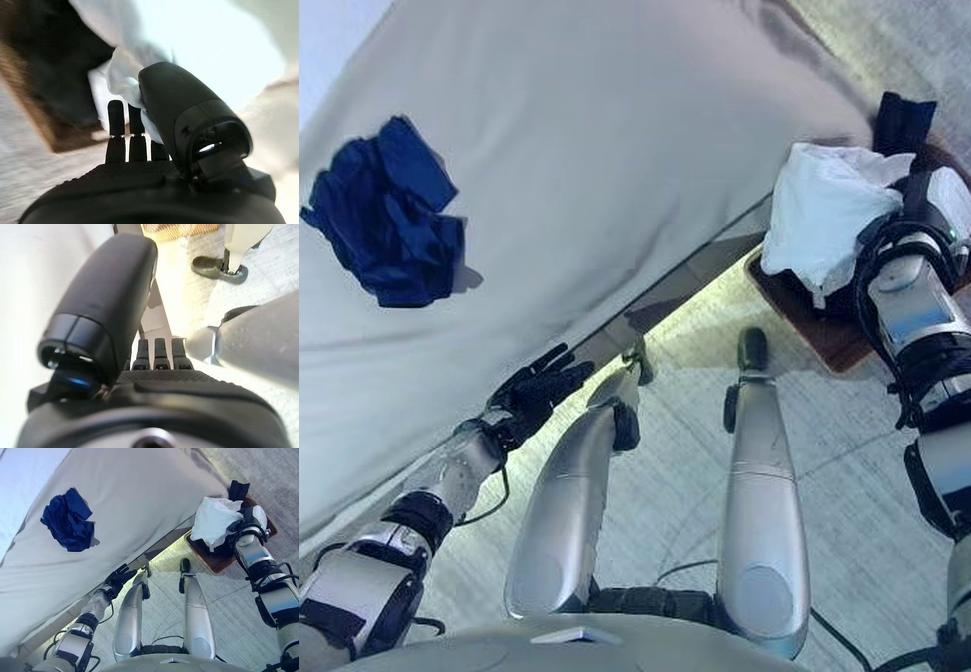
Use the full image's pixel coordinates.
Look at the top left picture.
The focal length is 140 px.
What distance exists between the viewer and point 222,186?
44mm

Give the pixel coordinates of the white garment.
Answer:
(119,75)

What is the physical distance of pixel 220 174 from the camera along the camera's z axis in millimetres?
44

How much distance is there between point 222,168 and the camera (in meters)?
0.045

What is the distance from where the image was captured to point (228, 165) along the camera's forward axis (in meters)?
0.045
